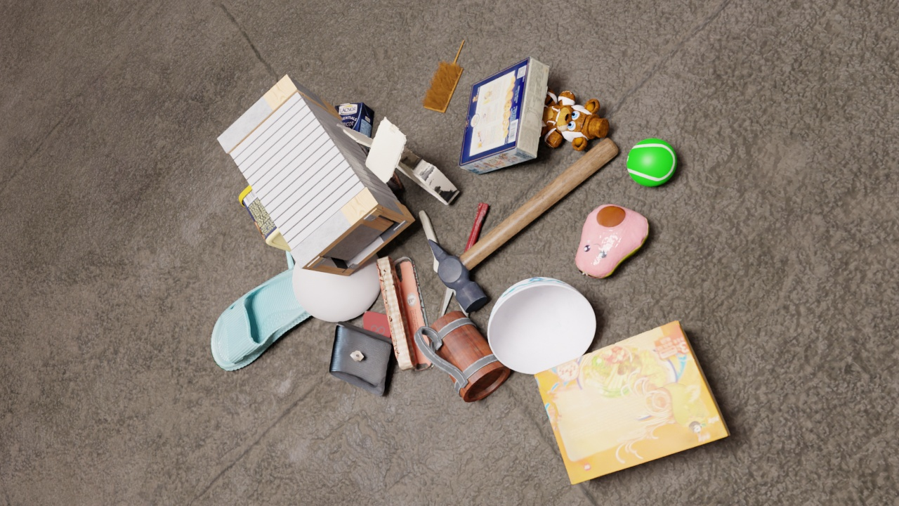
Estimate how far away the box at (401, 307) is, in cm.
100.2
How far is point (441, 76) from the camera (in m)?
1.082
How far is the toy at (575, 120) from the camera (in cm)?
94.8
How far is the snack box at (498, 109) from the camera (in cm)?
97.4
